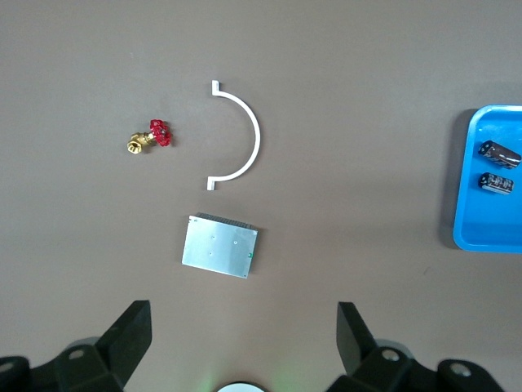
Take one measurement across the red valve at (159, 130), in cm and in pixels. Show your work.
Physical size ~ 5.0 cm
Edges: (154, 119), (167, 145)
Size in the image = sqrt((167 - 154)**2 + (145 - 119)**2) = 29 px
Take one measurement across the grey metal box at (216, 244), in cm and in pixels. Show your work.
Physical size ~ 12.9 cm
Edges: (186, 237), (252, 252)
Size in the image = sqrt((252 - 186)**2 + (252 - 237)**2) = 68 px
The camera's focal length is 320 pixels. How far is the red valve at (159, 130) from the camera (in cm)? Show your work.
Depth = focal length * physical size / size in the image = 320 * 5.0 / 29 = 55.2 cm
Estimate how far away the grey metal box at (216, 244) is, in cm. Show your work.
Depth = focal length * physical size / size in the image = 320 * 12.9 / 68 = 60.7 cm
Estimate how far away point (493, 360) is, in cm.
65.4
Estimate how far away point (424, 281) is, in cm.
62.9
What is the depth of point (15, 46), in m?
0.581
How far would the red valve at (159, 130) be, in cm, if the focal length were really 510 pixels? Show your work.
Depth = focal length * physical size / size in the image = 510 * 5.0 / 29 = 87.9 cm
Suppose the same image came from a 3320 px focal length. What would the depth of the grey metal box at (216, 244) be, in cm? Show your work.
Depth = focal length * physical size / size in the image = 3320 * 12.9 / 68 = 629.8 cm
